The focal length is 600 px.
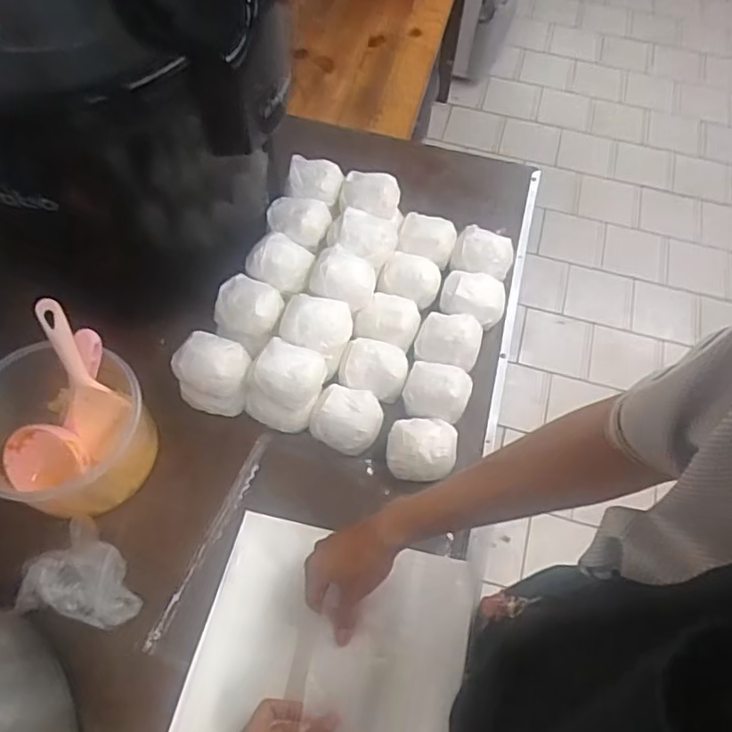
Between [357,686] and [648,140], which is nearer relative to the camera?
[357,686]

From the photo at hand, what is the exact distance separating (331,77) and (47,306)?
0.80 metres

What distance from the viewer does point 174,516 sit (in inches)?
30.15

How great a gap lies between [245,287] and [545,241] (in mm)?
1413

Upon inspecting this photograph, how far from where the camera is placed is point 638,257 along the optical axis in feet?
6.35

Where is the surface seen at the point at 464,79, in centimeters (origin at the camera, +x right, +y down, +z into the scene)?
(39.3, -114.3, 237.7)

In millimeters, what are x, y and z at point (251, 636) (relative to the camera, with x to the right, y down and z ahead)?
(-121, 287, 632)

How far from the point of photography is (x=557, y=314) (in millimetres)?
1835

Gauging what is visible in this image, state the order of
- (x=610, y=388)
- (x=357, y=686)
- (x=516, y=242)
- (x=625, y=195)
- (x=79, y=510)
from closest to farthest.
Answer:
(x=357, y=686) → (x=79, y=510) → (x=516, y=242) → (x=610, y=388) → (x=625, y=195)

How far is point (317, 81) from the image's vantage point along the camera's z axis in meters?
1.14

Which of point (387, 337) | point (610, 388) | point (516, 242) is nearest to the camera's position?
point (387, 337)

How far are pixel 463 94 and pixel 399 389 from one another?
1.94 m

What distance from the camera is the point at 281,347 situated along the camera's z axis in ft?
2.31

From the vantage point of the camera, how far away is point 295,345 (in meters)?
0.72

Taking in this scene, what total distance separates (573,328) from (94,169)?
4.910 feet

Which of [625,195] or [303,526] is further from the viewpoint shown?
[625,195]

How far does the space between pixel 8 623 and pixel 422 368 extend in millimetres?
512

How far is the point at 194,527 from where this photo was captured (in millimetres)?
774

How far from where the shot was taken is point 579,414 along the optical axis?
19.13 inches

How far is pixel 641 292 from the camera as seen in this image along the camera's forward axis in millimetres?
1883

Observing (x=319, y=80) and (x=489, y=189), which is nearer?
(x=489, y=189)

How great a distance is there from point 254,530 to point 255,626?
102mm

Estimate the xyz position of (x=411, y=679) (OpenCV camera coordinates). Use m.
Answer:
(0.047, 0.318, 0.606)
